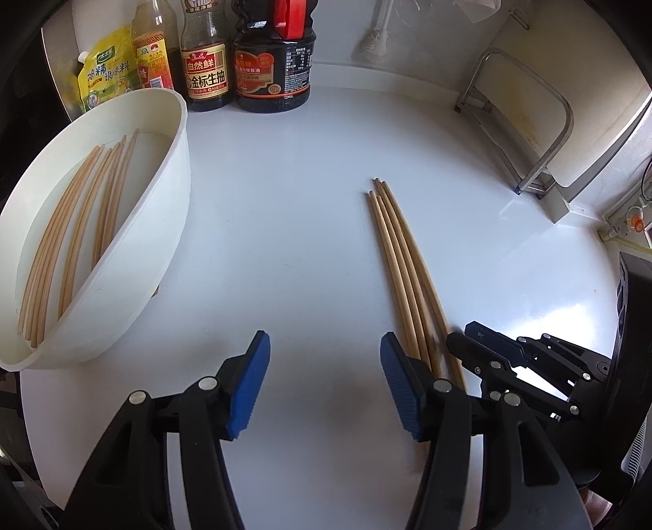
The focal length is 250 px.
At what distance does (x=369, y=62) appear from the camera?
282 millimetres

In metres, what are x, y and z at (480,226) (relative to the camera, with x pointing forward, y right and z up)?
(0.228, 0.166, 0.050)

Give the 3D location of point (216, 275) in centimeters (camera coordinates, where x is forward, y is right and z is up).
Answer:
(17.1, -8.0, -0.2)

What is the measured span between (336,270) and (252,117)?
22.7cm

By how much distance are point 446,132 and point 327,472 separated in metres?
0.426

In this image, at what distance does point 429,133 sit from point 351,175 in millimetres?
168

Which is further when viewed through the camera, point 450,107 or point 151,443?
point 450,107

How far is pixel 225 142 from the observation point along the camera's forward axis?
232 millimetres

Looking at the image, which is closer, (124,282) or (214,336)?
(124,282)

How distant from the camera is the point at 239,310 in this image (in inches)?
6.42

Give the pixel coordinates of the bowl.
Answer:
(87,228)

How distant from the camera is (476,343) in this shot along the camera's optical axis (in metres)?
0.141

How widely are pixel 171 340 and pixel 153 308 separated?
3.1 centimetres

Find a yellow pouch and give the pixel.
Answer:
(105, 73)

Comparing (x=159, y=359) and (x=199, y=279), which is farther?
(x=199, y=279)

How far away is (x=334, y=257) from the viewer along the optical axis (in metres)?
0.189

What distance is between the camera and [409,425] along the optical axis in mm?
71

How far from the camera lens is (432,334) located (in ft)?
0.563

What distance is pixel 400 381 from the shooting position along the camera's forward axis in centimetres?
8.8
